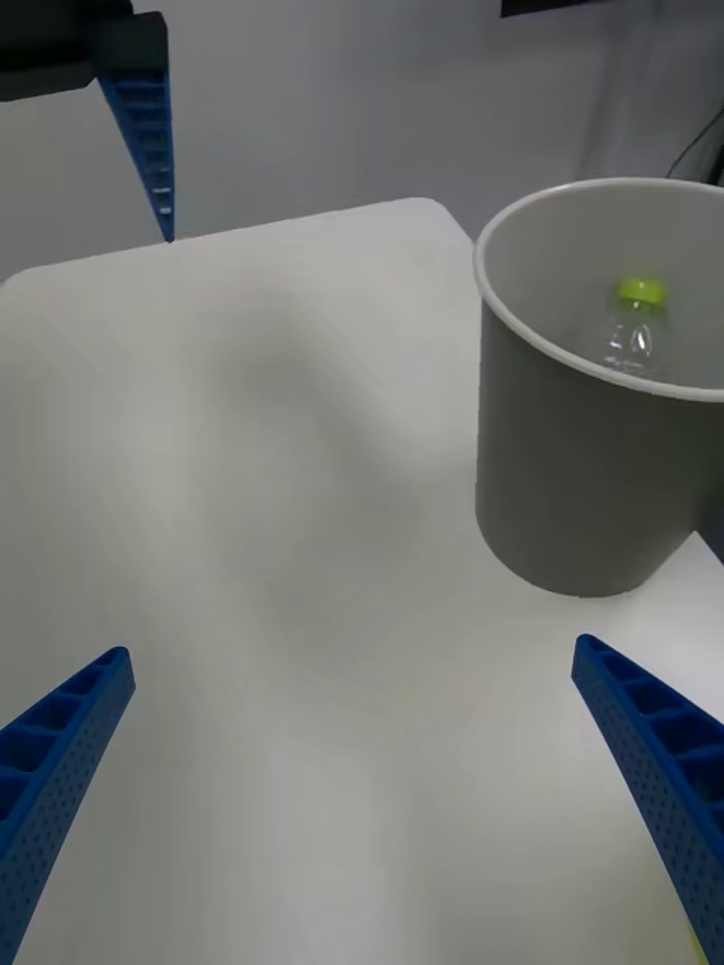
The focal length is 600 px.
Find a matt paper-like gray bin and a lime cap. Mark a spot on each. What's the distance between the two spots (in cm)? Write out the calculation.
Matt paper-like gray bin: pixel (569, 474), depth ≈ 33.7 cm
Lime cap: pixel (629, 290), depth ≈ 40.8 cm
Offset in the image plane ≈ 14.6 cm
Depth offset = 40.8 − 33.7 = 7.1 cm
Total distance = √(offset in the image plane² + depth offset²) = √(14.6² + 7.1²) = 16.2 cm
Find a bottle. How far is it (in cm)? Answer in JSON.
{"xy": [640, 333], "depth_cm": 41.4}
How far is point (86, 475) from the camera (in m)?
0.54
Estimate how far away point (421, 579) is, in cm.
46.3
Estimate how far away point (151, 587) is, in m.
0.47
